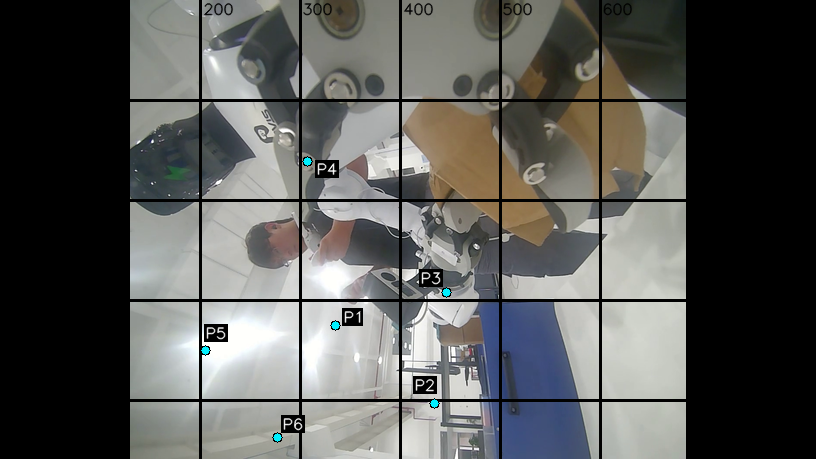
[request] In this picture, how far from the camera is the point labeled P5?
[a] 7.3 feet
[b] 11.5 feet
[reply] b
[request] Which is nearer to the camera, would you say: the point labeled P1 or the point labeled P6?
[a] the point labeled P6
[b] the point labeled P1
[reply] a
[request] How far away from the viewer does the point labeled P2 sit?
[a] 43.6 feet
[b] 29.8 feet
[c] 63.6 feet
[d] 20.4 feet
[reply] d
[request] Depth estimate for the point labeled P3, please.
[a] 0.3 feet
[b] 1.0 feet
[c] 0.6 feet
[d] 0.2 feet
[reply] b
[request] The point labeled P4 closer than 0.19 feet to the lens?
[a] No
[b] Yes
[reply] a
